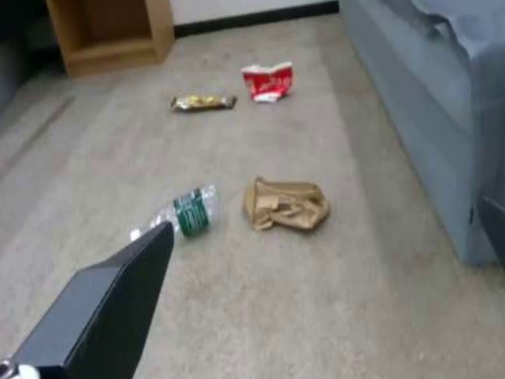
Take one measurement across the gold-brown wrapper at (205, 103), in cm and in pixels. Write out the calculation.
Real span ≈ 20.9 cm
Edges: (171, 103), (235, 103)
Apparent span = 235 − 171 = 64 px
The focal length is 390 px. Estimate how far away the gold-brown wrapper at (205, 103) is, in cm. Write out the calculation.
Distance = focal length × real span / apparent span = 390 × 20.9 / 64 = 127.4 cm
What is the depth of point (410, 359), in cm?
52.3
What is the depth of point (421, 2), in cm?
65.8
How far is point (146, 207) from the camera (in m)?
0.867
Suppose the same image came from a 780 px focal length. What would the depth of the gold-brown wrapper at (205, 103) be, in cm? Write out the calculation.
Distance = focal length × real span / apparent span = 780 × 20.9 / 64 = 254.7 cm
